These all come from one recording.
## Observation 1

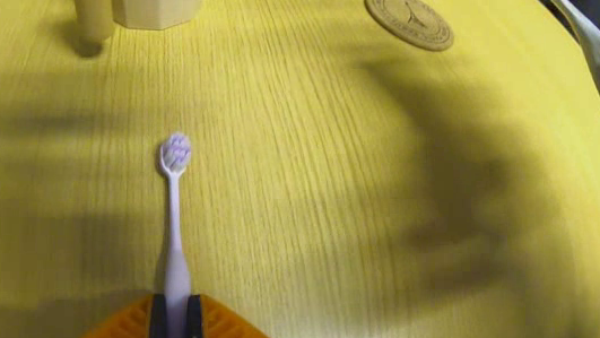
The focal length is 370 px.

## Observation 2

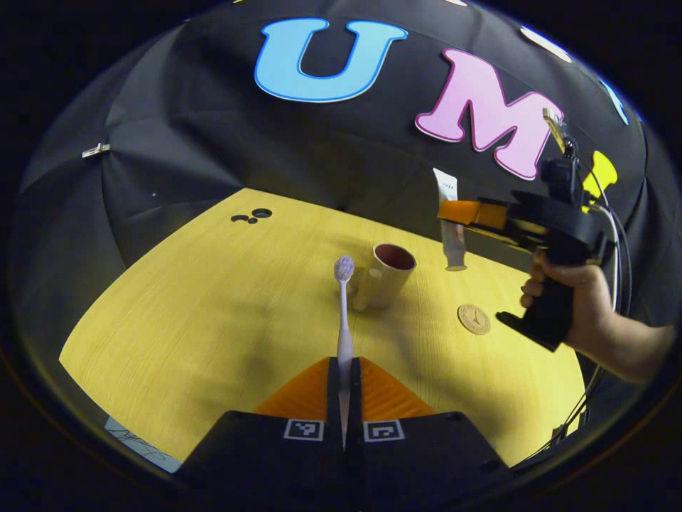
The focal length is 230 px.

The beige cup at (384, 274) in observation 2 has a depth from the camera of 0.34 m.
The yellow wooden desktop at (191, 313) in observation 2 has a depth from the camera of 0.28 m.
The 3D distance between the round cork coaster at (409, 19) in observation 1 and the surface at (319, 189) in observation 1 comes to 0.23 m.
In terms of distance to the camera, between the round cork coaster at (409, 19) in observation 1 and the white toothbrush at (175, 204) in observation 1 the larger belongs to the round cork coaster.
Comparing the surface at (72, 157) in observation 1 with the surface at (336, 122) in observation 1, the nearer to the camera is the surface at (72, 157) in observation 1.
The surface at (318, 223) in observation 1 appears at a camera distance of 0.18 m.
